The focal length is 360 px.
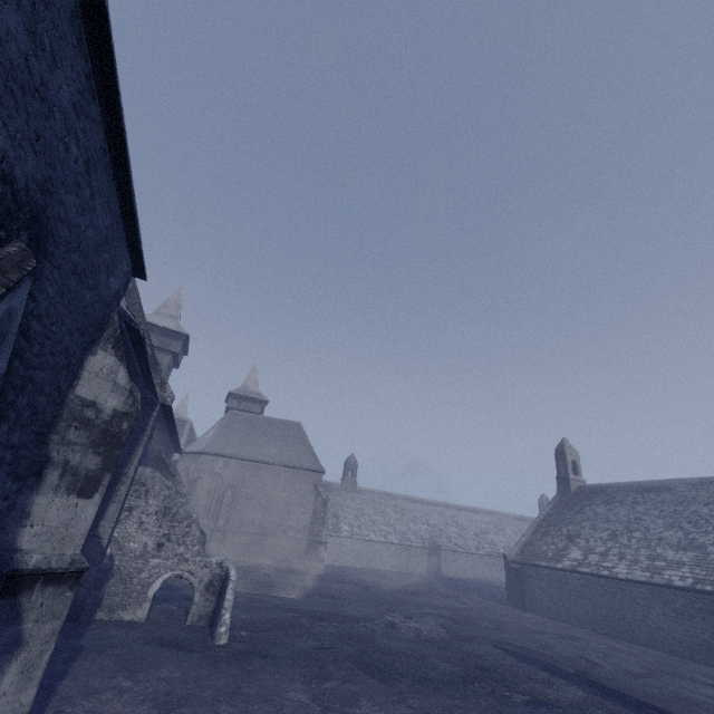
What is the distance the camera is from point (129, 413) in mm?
6684

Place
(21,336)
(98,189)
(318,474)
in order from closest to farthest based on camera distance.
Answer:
(21,336) < (98,189) < (318,474)

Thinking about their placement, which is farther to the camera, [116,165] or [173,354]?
[173,354]

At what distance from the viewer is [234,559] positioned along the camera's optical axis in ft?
86.5

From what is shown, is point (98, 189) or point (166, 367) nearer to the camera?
point (98, 189)

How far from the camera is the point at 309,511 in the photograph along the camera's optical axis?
2894 cm

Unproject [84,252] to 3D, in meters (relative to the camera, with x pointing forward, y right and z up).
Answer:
(4.93, -3.76, 1.44)

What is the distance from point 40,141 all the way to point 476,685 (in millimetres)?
14329

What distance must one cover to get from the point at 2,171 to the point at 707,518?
30.0 metres

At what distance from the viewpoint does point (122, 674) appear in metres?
7.82

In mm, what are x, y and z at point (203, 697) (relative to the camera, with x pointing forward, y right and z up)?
(7277, -3127, -6948)

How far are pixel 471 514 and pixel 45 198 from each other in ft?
194

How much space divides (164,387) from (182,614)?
27.1 ft

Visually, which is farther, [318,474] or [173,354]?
[318,474]

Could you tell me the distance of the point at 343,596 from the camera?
67.9 ft

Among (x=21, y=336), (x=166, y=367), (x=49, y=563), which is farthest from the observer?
(x=166, y=367)

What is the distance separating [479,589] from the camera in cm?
3322

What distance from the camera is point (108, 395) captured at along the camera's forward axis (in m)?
6.32

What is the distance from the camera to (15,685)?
4.86m

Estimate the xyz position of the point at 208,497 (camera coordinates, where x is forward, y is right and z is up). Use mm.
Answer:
(27969, -11668, -10969)

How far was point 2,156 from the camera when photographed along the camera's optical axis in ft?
9.94

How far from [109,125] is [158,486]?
12201 mm

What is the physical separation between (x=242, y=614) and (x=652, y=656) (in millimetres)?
18008
